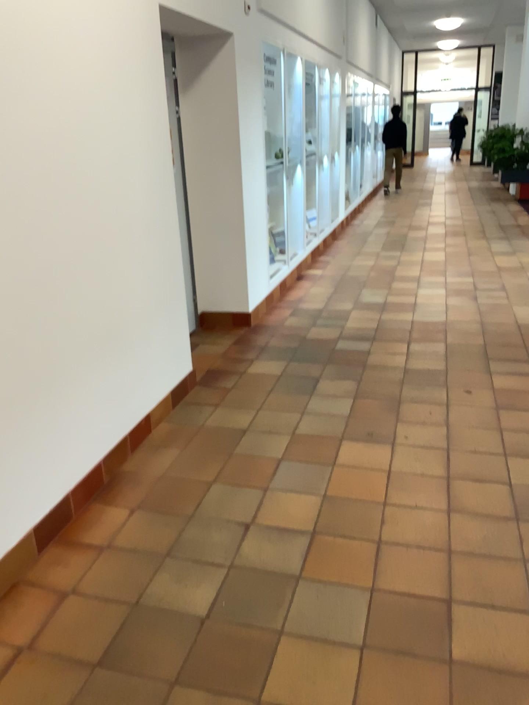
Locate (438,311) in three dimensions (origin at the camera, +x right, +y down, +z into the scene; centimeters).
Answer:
(142, -27, 480)

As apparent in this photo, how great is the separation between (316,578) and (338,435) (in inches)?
40.5

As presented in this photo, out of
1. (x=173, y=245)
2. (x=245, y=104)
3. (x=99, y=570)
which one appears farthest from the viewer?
(x=245, y=104)

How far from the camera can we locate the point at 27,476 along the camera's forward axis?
217 cm

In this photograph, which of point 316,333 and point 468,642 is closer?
point 468,642

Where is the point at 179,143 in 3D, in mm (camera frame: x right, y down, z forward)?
(-622, -1489, 4352)

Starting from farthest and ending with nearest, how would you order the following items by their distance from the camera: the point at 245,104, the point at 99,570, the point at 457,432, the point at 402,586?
1. the point at 245,104
2. the point at 457,432
3. the point at 99,570
4. the point at 402,586

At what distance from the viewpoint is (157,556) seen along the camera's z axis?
2189 mm

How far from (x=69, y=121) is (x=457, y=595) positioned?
222 cm

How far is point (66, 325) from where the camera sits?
7.70 feet

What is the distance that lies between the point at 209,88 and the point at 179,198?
962 mm

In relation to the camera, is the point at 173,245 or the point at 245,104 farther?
the point at 245,104

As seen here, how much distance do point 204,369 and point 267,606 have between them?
6.94 ft

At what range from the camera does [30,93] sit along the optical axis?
2.06 m

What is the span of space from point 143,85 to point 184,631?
2413 millimetres

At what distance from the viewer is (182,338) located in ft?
11.7

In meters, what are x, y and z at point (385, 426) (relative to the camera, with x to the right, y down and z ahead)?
(0.63, 0.42, 3.05)

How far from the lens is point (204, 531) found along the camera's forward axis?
2312mm

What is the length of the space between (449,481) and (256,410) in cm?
115

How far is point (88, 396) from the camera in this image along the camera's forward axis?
254 centimetres

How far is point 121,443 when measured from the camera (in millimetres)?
2846

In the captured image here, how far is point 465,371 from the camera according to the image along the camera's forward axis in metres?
3.63

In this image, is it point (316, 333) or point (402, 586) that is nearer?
point (402, 586)
